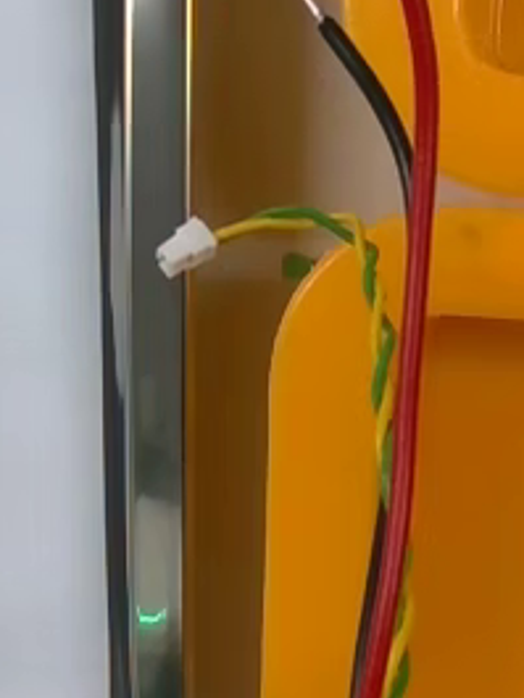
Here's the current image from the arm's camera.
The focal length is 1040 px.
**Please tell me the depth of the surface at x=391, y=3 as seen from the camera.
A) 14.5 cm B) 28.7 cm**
A)

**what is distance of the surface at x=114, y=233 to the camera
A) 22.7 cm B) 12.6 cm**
A)

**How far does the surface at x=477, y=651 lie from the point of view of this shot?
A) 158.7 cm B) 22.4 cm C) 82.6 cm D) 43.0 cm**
B)

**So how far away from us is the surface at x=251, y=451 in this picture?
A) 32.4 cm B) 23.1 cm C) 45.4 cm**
B)

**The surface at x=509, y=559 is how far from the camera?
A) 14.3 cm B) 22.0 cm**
B)

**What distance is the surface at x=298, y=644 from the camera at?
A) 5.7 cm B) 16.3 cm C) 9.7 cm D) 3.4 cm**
B)

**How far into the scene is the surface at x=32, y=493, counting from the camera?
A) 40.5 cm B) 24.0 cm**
B)

